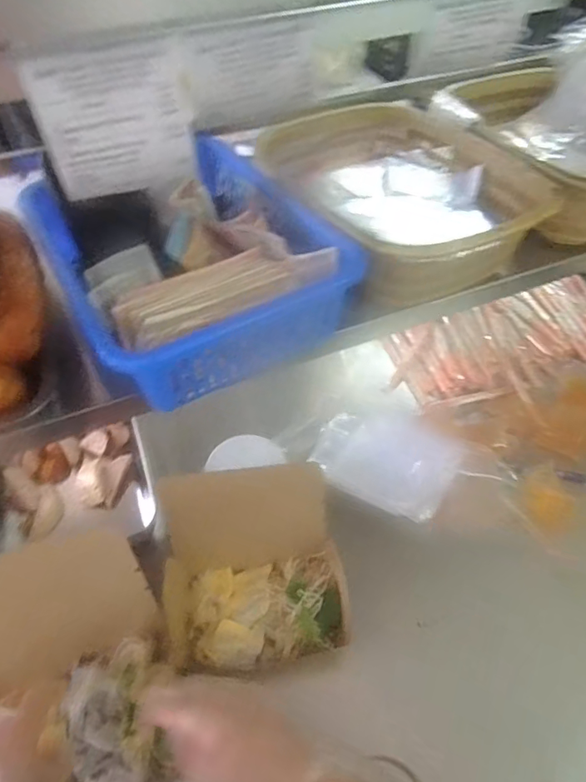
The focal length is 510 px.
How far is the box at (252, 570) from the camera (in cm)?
58.1
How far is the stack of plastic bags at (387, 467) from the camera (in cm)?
72.0
